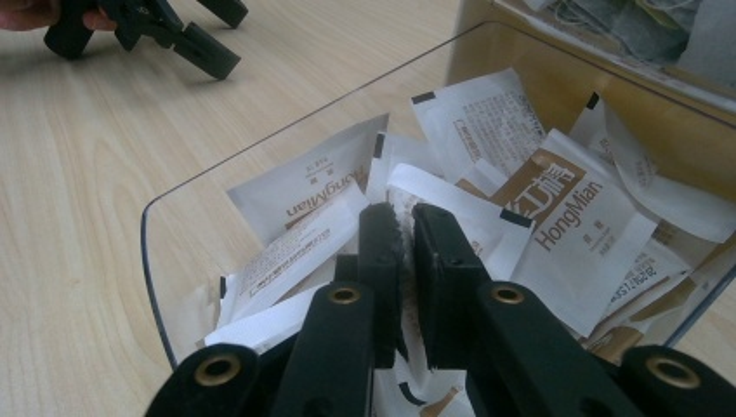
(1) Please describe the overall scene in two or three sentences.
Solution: A black gripper reaches into a clear plastic container filled with white and brown printed sachets, which stands on a light wood-grain surface. Part of another black gripper-like device, with a hand beside it, is visible at the upper left. A second container holding further items is partly visible at the upper right.
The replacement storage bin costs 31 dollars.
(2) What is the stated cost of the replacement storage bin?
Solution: The replacement storage bin costs 31 dollars.
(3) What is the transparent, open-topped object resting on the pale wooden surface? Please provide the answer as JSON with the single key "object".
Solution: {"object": "clear plastic container"}
(4) Range to the surface at (339, 51) (metres)? No need to be exact.
Solution: 0.32 m
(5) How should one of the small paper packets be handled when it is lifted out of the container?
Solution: Gently, to avoid tearing it.
